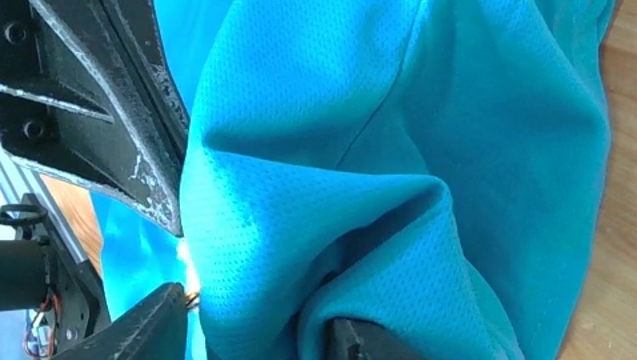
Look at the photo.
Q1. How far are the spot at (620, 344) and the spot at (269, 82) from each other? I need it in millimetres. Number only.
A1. 131

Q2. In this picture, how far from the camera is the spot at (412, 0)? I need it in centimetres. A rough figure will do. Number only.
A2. 13

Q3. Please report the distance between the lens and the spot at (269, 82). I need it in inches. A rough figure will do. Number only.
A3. 5

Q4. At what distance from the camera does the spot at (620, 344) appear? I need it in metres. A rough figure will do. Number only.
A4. 0.17

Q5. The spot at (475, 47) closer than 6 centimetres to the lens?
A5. No.

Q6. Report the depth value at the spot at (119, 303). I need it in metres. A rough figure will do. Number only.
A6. 0.35

